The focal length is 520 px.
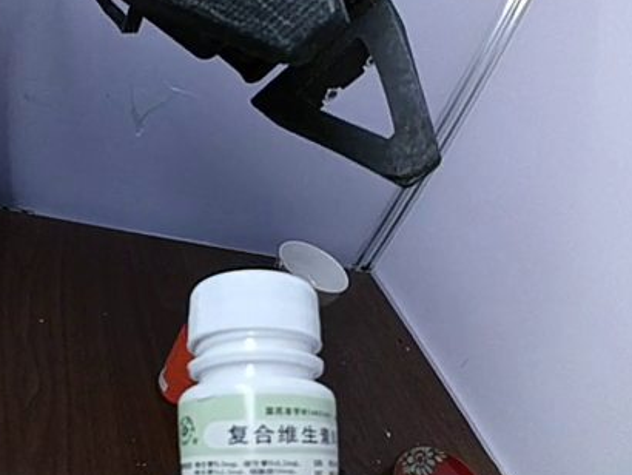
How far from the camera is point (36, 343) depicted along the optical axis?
48.9cm

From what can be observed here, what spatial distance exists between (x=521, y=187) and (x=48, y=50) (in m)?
0.725

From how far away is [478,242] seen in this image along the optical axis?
0.849m

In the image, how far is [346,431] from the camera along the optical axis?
62.2 cm

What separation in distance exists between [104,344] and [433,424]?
46.7 centimetres

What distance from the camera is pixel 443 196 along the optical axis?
3.061ft

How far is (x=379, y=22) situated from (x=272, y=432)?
0.143 m

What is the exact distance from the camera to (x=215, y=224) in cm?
86.9

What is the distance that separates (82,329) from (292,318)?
52.9 cm

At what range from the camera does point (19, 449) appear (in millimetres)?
384

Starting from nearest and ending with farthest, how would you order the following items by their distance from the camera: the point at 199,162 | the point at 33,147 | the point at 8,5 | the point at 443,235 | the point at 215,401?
the point at 215,401
the point at 8,5
the point at 33,147
the point at 199,162
the point at 443,235

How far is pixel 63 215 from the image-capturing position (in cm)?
73.7

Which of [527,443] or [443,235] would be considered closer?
[527,443]

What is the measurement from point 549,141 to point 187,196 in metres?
0.583

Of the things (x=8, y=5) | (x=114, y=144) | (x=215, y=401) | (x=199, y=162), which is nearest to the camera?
(x=215, y=401)

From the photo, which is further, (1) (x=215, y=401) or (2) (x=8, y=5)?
(2) (x=8, y=5)

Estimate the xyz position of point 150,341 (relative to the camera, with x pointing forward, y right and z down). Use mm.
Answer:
(584, -192, 123)

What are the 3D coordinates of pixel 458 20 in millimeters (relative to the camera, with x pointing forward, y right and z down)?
(818, 250, -363)

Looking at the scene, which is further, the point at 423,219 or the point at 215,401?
the point at 423,219

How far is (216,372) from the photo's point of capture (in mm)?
85

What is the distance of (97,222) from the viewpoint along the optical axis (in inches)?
30.37

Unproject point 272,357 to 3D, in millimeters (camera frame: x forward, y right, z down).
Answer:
(85, -7, 20)

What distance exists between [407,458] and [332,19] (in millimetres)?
613
